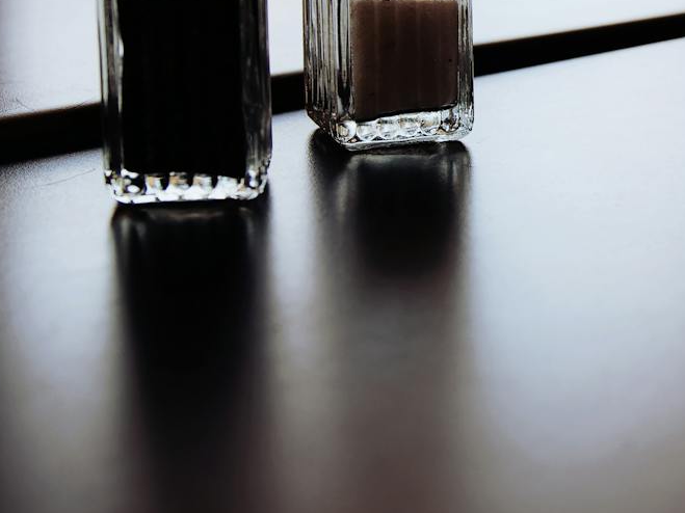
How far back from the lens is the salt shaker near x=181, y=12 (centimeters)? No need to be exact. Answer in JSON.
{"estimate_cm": 76}
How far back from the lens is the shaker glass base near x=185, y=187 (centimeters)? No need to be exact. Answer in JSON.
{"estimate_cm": 77}
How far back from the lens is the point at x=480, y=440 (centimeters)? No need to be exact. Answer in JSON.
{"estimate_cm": 62}
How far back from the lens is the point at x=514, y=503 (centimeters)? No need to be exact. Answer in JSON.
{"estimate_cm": 59}
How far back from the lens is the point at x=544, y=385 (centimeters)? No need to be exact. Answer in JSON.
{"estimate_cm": 65}
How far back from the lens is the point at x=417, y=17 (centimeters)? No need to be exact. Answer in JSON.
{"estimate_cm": 81}
